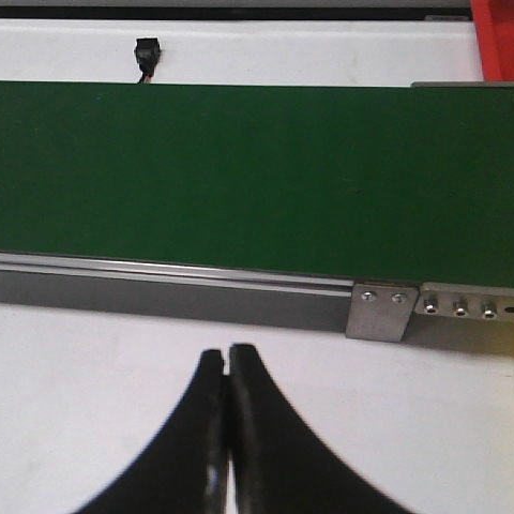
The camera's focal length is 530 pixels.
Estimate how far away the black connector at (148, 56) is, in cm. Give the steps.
Real span ≈ 3.5 cm
Edge pixels: (146, 38), (151, 76)
Apparent span = √((151 - 146)² + (76 - 38)²) = 38 px
Distance from the camera = focal length · real span / apparent span = 530 · 3.5 / 38 = 48.8 cm
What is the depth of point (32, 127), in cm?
37.2
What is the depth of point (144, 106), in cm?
37.0
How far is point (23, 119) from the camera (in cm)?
37.8
